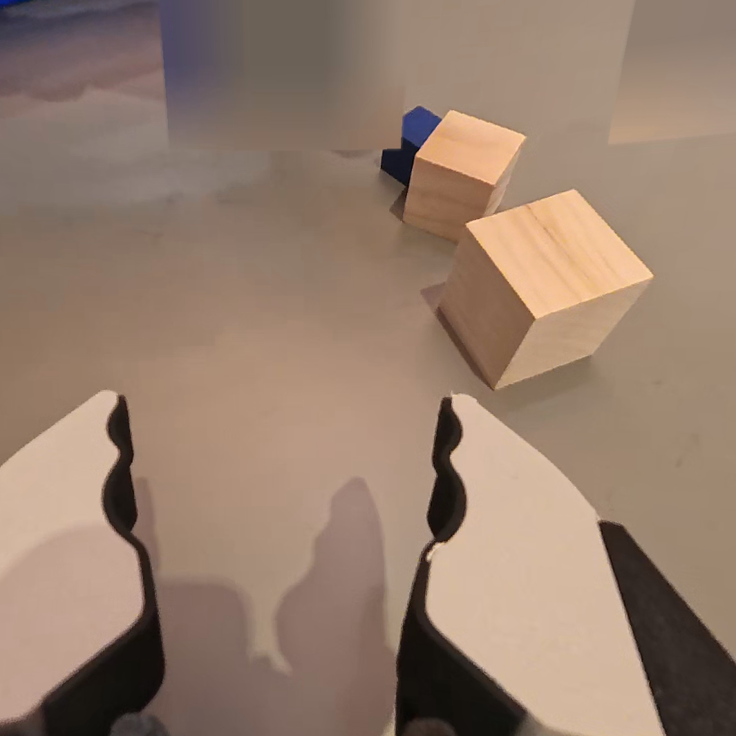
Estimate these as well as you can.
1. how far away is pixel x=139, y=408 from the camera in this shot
about 230 millimetres
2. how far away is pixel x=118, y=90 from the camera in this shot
about 350 millimetres
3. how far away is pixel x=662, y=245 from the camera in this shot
about 312 millimetres
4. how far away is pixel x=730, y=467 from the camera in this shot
about 245 millimetres
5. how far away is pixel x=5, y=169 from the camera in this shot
about 303 millimetres
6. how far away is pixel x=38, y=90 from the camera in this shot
about 344 millimetres
